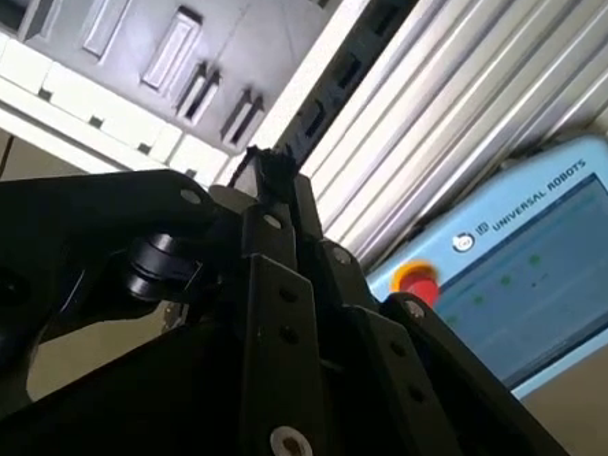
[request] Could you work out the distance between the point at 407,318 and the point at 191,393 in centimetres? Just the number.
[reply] 5.2
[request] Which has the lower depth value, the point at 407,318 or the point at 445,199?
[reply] point at 407,318
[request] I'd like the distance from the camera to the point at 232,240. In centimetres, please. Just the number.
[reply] 11.2
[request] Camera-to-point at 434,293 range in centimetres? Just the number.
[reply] 42.7
